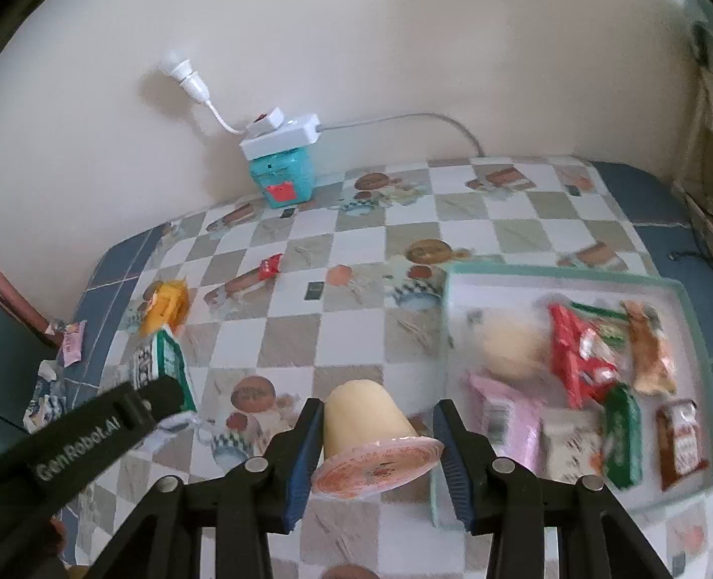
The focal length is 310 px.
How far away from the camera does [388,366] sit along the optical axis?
0.27 metres

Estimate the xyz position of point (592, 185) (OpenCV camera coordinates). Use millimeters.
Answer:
(355, -173, 356)

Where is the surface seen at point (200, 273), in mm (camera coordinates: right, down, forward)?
(-234, -29, 424)

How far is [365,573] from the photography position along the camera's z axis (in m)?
0.16

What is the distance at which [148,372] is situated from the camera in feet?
0.44

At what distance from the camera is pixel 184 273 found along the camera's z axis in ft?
1.44

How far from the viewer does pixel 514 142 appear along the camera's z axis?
420mm

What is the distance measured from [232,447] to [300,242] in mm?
264

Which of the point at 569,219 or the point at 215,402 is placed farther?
the point at 569,219

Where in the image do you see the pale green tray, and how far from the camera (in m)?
(584, 298), 0.257 m

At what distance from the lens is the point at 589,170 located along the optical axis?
36.8 cm

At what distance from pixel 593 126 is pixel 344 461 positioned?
1.946ft

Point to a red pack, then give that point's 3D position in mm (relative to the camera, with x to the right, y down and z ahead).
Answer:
[577, 358], at (149, 43, 167)

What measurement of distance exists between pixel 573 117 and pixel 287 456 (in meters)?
0.57

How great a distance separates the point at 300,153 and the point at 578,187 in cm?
41.4

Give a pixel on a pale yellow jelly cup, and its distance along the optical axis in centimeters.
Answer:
[371, 423], 9.4 centimeters

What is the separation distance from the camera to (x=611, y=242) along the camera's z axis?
29.0 centimetres

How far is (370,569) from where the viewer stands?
0.16 m

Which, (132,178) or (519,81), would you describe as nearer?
(519,81)

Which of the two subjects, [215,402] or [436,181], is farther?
[436,181]
